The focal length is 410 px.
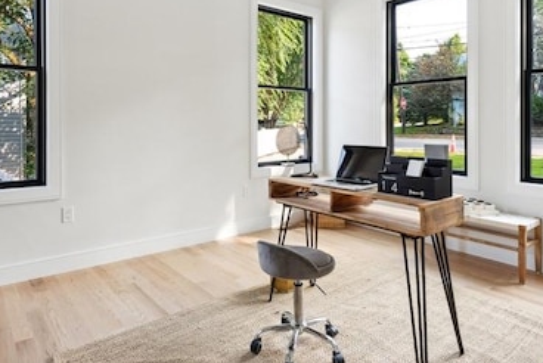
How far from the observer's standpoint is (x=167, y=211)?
12.9 ft

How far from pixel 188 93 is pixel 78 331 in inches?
87.7

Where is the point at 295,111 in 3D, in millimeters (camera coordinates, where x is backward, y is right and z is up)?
(-4987, 298, 875)

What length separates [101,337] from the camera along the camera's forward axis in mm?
2476

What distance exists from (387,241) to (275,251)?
2.59 metres

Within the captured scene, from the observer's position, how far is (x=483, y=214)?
346 centimetres

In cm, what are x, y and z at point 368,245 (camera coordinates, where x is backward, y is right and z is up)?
(-419, 95, -61)

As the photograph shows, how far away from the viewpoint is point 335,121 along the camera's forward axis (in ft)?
16.4

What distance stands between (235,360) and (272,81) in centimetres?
325

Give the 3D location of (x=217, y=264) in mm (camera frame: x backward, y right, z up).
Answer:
(-3616, -457, -685)

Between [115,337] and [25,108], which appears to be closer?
[115,337]

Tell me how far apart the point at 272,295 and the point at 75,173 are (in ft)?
6.07

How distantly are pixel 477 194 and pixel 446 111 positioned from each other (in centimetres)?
85

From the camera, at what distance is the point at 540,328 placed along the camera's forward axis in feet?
8.30

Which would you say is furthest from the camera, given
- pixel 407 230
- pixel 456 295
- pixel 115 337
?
pixel 456 295

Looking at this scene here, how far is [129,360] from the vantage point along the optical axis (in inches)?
87.5

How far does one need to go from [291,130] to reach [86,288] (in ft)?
7.81

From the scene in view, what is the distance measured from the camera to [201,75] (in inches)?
157

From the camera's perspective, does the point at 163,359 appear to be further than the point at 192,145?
No

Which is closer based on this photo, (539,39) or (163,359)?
(163,359)

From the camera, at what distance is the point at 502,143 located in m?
3.53

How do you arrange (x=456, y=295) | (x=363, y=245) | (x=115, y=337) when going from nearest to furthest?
(x=115, y=337) < (x=456, y=295) < (x=363, y=245)

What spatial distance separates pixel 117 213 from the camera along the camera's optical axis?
11.9 ft
